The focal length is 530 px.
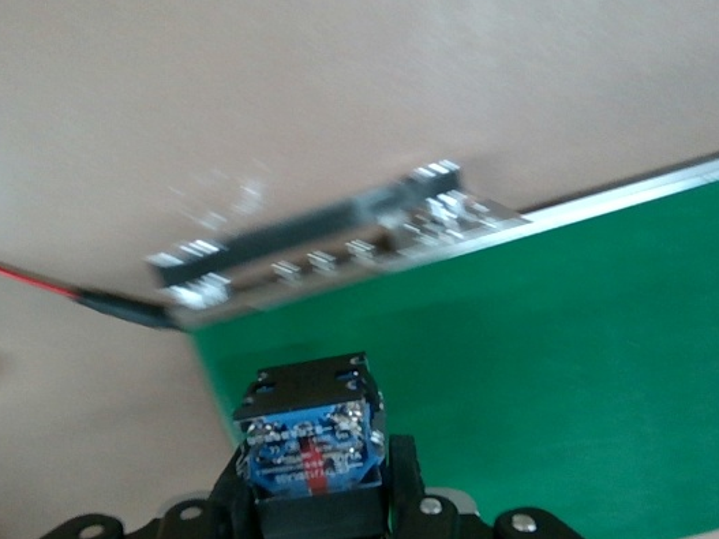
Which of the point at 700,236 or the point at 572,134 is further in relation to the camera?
the point at 572,134

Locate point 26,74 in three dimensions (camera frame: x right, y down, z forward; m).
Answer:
(-0.150, -0.088, 0.236)

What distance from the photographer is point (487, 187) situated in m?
0.255

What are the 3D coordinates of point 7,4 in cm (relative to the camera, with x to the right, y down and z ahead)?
(-15.4, -11.6, 22.8)

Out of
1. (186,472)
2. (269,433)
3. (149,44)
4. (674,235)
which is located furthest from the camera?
(186,472)

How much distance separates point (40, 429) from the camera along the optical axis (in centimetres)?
28.0

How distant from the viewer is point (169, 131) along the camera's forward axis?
0.244m

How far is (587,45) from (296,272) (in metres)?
0.169

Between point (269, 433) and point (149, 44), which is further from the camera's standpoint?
point (149, 44)

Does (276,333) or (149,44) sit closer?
(276,333)

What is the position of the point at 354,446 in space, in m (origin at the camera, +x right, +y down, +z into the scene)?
(-0.001, 0.046, 0.136)

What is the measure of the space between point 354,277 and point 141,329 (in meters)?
0.133

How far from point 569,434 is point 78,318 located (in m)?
0.235

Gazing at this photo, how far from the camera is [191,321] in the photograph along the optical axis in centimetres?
19.9

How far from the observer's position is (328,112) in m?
0.243

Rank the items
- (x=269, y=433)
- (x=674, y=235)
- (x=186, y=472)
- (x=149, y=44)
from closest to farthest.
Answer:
1. (x=269, y=433)
2. (x=674, y=235)
3. (x=149, y=44)
4. (x=186, y=472)

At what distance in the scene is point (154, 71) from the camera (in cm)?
23.7

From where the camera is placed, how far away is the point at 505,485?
0.214 meters

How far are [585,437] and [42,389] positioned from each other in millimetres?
263

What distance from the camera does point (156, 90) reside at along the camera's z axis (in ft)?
0.784

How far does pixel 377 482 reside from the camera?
0.137 meters

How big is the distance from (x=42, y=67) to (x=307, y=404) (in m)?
0.205

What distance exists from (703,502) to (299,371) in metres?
0.182
